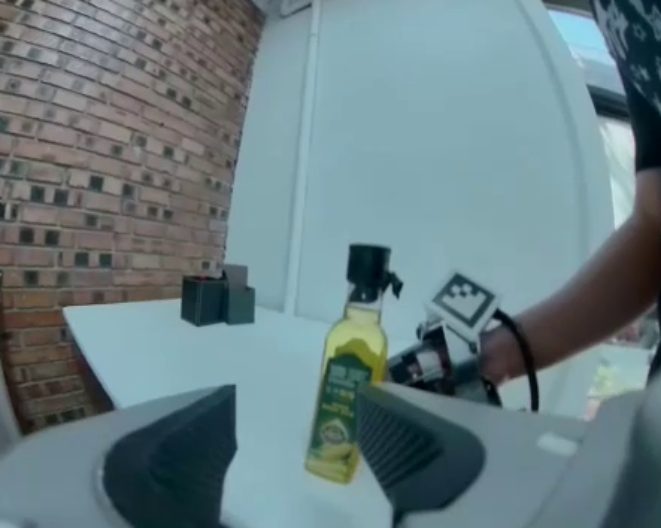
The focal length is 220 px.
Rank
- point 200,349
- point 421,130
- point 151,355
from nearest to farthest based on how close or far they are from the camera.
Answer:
point 151,355 → point 200,349 → point 421,130

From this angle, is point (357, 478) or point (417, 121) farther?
point (417, 121)

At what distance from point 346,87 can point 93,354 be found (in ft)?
3.52

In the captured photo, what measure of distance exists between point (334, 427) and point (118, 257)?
783 mm

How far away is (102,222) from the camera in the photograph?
46.4 cm

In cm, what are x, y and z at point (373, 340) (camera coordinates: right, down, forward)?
(3.3, 5.6, 16.0)

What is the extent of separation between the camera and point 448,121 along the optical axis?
62.2 cm

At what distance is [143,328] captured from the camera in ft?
1.23

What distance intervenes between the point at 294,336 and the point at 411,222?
46.0 centimetres

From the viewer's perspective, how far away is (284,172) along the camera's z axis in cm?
82.6

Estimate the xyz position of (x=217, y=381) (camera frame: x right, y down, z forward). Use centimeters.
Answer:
(-16.4, 17.6, 28.0)

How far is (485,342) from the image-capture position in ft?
0.64

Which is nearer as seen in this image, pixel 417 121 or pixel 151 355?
pixel 151 355

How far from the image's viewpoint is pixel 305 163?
777mm

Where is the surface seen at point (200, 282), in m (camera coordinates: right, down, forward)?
(-0.301, 0.042, 0.466)

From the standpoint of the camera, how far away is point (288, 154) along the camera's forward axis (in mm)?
823

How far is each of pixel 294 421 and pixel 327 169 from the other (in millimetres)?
744

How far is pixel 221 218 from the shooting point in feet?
2.96

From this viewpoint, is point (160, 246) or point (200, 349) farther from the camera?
point (160, 246)

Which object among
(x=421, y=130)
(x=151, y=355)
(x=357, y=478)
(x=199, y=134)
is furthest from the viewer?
(x=199, y=134)

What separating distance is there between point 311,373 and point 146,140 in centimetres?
86.7

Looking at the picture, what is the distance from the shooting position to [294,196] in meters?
0.78

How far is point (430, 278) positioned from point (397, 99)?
1.962 ft
